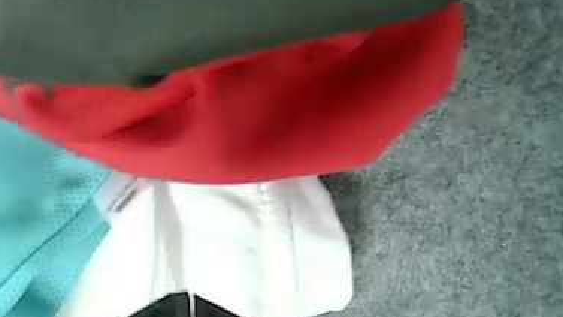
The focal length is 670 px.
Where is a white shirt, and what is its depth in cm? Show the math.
Pixel: (233, 248)
Endpoints: (83, 273), (345, 237)
Apparent size = √((345 - 83)² + (273 - 237)²) = 264 px
True size ≈ 7.7 cm
Depth = focal length · true size / apparent size = 670 · 7.7 / 264 = 19.5 cm
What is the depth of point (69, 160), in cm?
16.8
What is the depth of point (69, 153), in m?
0.17
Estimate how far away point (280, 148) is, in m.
0.16
